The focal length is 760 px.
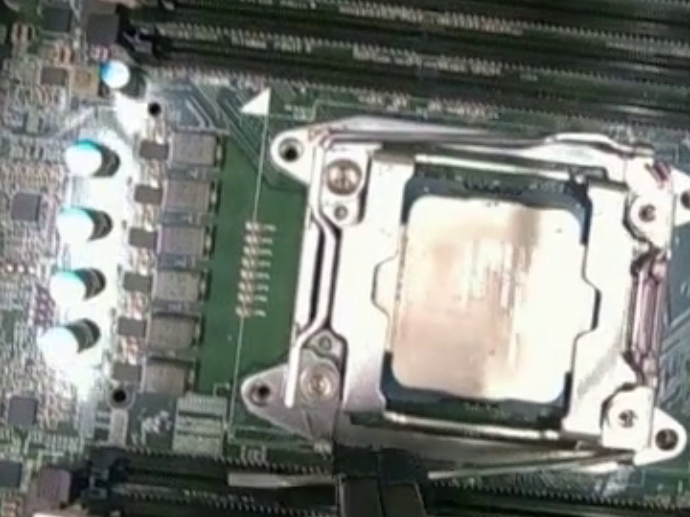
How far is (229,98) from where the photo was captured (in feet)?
0.572

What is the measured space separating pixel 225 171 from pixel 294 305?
0.035m

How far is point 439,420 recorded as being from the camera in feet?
0.576

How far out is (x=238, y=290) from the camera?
0.580 feet

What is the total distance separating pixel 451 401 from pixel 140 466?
0.237ft

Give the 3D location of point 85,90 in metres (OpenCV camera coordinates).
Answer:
(-0.060, -0.039, 0.171)

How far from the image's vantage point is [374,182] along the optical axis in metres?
0.171

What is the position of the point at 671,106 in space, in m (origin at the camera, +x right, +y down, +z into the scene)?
(0.077, -0.036, 0.177)

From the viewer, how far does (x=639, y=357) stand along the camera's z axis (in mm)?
176

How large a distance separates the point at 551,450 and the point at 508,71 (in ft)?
0.289

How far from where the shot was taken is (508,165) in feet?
0.565

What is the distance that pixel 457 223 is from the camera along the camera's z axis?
17.0 cm

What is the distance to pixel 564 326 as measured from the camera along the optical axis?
0.570 feet

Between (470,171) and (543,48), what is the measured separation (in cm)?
3.4
